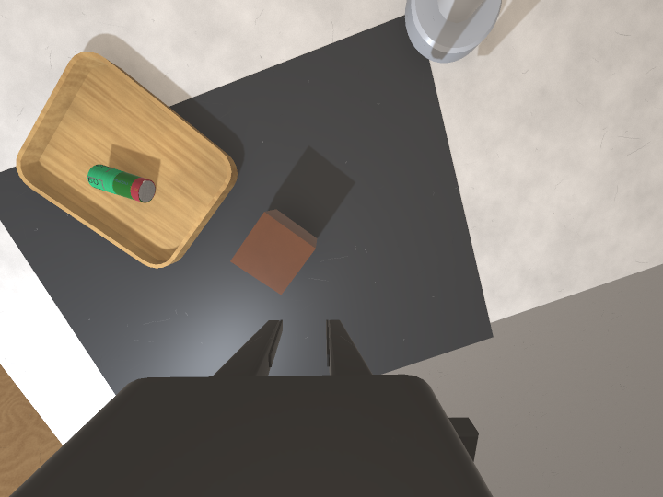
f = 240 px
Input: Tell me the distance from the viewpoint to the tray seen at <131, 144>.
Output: approximately 25.7 centimetres
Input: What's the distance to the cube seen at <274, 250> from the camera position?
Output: approximately 23.0 centimetres
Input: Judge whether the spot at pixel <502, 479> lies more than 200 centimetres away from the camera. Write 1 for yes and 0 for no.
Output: 0
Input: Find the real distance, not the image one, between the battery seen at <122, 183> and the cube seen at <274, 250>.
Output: approximately 17.3 centimetres
